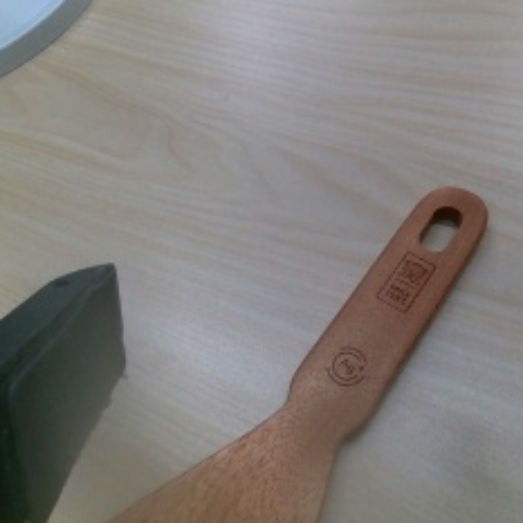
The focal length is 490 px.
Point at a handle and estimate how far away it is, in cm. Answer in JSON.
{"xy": [351, 366], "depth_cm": 14.0}
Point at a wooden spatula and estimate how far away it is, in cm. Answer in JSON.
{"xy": [259, 483], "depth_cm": 12.8}
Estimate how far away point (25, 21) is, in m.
0.26
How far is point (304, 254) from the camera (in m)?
0.17
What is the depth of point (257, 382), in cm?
15.0
